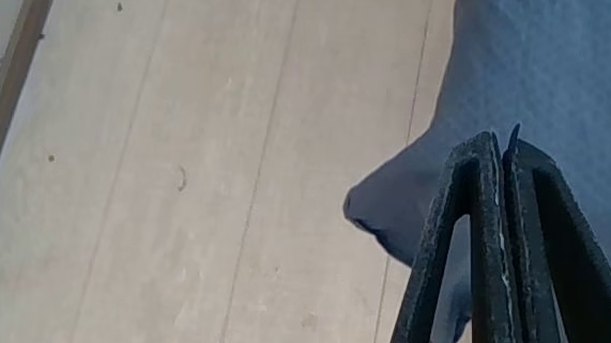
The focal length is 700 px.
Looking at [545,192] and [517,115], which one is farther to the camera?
[517,115]

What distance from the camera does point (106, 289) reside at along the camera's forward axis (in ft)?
4.072

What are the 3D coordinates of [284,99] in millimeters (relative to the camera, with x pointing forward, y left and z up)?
(1259, 31, 126)

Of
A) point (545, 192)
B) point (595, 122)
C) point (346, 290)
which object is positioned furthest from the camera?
point (346, 290)

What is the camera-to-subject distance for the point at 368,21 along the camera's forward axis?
1262 millimetres

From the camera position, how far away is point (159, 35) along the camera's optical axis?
1.356 metres

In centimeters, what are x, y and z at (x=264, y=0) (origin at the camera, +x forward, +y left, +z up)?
(132.4, 6.8, 31.6)

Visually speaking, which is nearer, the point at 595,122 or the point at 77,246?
the point at 595,122

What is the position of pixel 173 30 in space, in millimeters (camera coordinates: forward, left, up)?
(1352, 233, 260)

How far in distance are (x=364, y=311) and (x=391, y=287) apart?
58 millimetres

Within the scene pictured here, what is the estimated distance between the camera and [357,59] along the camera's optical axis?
1247 mm

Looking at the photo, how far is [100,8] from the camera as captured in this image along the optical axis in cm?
140.9

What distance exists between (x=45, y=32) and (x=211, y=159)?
0.435 metres

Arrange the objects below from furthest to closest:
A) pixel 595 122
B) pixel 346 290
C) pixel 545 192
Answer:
1. pixel 346 290
2. pixel 595 122
3. pixel 545 192

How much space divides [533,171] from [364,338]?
103.9 centimetres

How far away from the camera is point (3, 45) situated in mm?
1359

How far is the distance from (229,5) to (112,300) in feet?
1.850

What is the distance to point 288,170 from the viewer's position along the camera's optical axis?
1.221 meters

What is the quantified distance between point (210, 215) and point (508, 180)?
1.143m

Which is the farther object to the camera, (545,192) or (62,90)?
(62,90)

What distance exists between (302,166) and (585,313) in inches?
44.43

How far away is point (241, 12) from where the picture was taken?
4.358ft

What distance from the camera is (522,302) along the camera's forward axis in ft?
0.287
